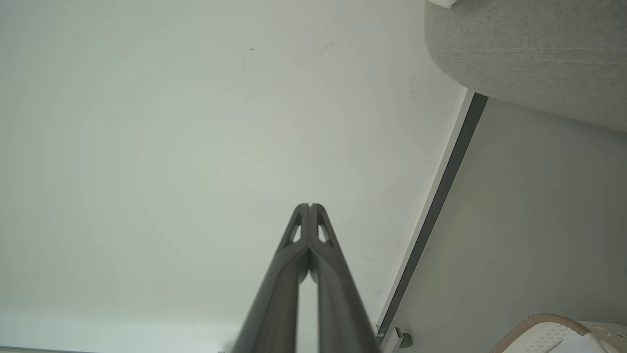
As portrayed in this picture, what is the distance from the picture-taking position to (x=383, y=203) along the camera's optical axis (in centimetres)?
74.4

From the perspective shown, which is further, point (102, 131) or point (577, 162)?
point (102, 131)

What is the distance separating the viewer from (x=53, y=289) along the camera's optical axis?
2.694ft

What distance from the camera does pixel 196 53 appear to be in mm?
514

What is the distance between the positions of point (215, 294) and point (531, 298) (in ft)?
3.083

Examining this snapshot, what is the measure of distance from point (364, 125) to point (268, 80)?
0.261 meters

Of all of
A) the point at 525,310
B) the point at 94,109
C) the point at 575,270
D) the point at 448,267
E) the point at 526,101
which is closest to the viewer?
the point at 526,101

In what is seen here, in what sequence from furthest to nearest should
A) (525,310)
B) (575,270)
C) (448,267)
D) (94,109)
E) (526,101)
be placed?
(448,267) → (94,109) → (525,310) → (575,270) → (526,101)

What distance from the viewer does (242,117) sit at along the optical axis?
589 mm

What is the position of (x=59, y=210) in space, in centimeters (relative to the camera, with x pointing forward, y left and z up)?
(67.0, 73.8, -4.4)

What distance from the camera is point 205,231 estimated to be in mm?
752

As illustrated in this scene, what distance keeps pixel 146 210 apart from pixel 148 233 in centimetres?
8.6

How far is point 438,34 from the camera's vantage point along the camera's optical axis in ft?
0.932

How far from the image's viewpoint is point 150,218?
2.337 feet

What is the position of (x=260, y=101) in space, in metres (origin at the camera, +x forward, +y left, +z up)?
(0.574, 0.125, 0.224)

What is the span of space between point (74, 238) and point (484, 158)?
1220 mm

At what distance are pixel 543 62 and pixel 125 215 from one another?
915 millimetres

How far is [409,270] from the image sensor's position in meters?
0.894

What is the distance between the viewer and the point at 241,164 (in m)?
0.651

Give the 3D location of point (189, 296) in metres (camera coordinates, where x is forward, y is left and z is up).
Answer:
(0.898, 0.464, -0.384)

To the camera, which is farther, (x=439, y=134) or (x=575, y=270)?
(x=439, y=134)

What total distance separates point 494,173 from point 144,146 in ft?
2.890

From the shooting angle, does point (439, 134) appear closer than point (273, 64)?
No
